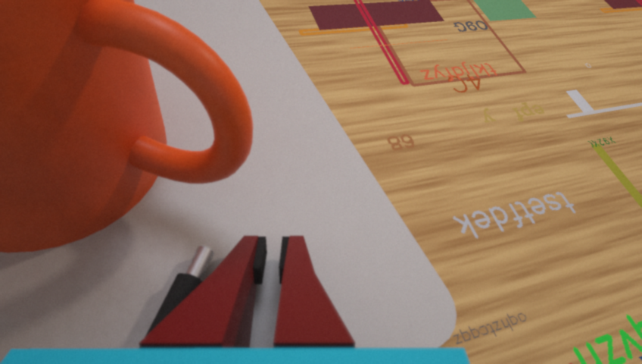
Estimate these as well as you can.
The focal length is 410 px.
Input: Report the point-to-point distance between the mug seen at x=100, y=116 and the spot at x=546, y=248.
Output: Around 15.5cm, point to point.
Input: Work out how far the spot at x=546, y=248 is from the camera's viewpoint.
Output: Maybe 15.5cm.
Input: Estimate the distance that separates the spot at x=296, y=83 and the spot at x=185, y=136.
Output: It's about 5.5cm.
